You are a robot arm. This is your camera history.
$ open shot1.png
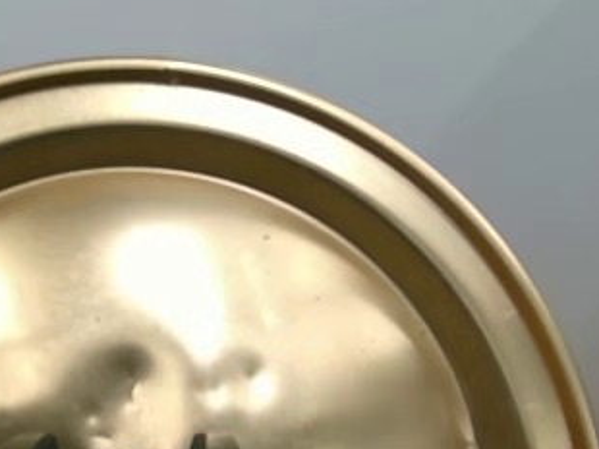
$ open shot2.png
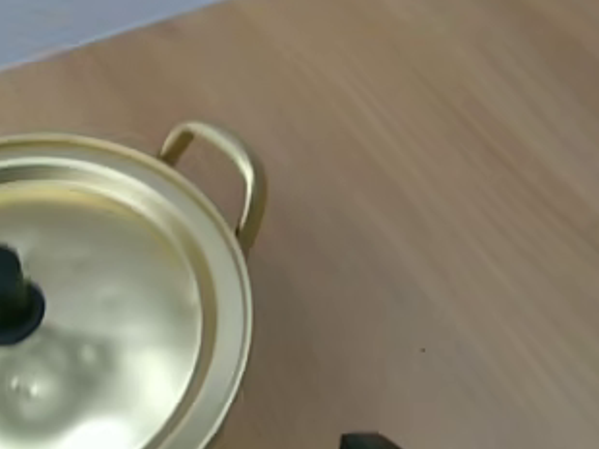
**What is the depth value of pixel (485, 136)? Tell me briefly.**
That's 420 millimetres.

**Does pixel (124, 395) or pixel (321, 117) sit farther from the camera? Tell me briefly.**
Pixel (321, 117) sits farther back.

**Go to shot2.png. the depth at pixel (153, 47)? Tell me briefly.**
It's about 450 millimetres away.

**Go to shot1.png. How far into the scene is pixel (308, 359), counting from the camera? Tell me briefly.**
Roughly 151 millimetres from the viewpoint.

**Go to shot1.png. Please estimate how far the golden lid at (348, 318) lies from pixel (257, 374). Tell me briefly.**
Somewhere around 22 millimetres.

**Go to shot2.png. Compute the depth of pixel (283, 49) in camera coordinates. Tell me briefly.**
Roughly 455 millimetres from the viewpoint.

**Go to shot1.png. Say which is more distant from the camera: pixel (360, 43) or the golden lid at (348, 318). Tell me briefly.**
Pixel (360, 43) is farther.

